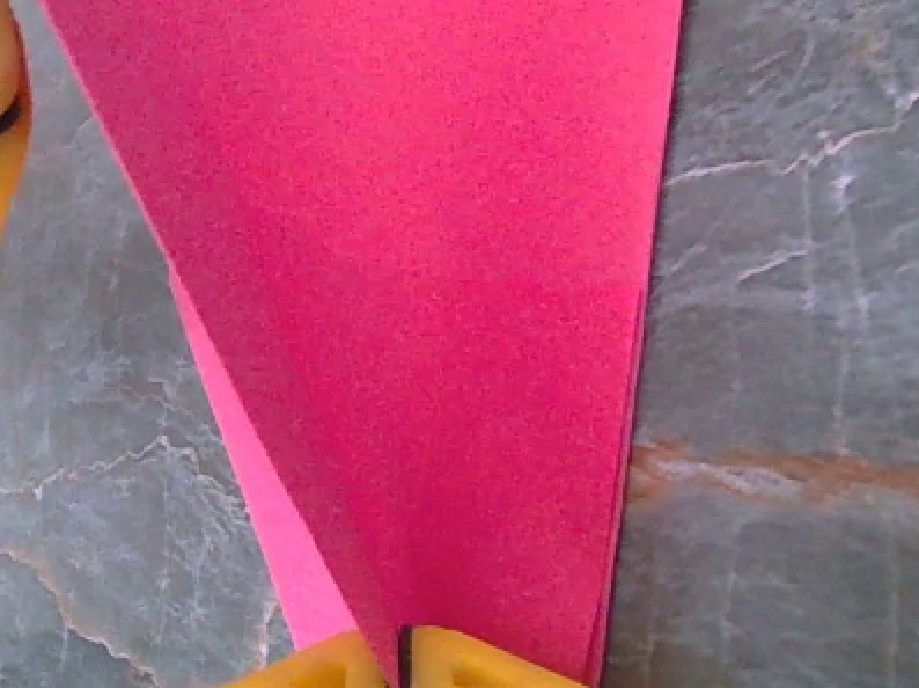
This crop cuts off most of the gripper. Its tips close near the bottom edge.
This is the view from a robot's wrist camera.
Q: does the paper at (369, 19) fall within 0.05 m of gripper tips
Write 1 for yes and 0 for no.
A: 0
